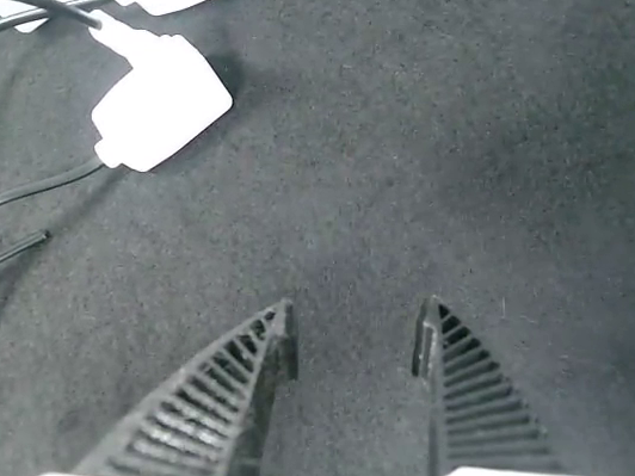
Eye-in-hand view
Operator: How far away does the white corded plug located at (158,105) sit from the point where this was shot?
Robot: Maybe 20.7 centimeters.
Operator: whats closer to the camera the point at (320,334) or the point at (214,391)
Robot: The point at (214,391) is the nearer one.
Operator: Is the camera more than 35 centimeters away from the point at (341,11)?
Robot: no
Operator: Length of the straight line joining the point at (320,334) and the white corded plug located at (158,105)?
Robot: 10.5 centimeters or so.
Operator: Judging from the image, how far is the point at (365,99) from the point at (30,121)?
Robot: The distance is about 15.2 centimeters.
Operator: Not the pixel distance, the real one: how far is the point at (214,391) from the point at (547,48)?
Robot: The distance is about 15.4 centimeters.
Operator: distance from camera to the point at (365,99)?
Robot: Depth: 19.8 centimeters.
